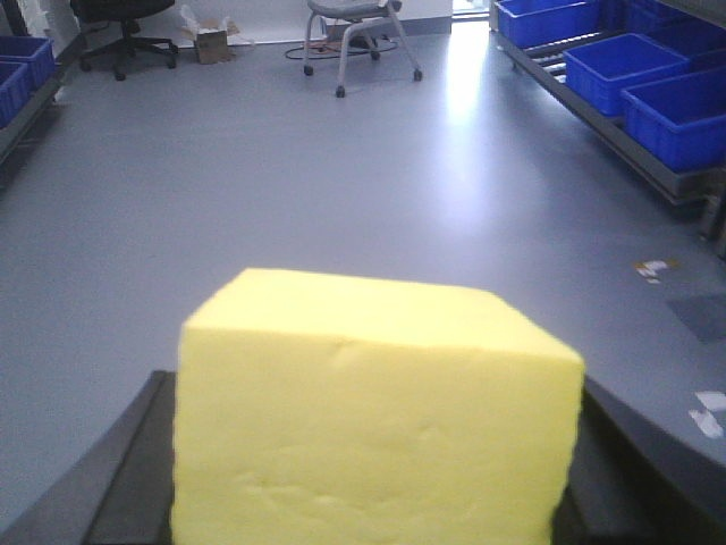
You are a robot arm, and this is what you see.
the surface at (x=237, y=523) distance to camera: 8 centimetres.
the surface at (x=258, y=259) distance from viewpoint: 190 centimetres.
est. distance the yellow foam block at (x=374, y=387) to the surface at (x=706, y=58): 246 centimetres.
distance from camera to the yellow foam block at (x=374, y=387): 8 centimetres.
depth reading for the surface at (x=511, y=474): 8 centimetres.
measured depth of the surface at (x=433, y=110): 287 centimetres.
